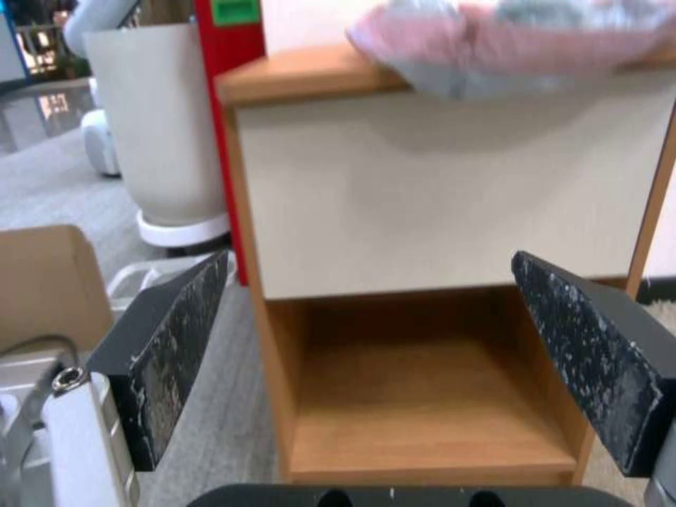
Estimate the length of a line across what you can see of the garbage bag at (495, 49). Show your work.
Physical size ≈ 21.3 cm
Endpoints: (358, 49), (655, 49)
Size in the image = 655 - 358 = 297 px
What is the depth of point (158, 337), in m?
0.082
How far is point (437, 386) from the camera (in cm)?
53.4
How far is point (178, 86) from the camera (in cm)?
83.3
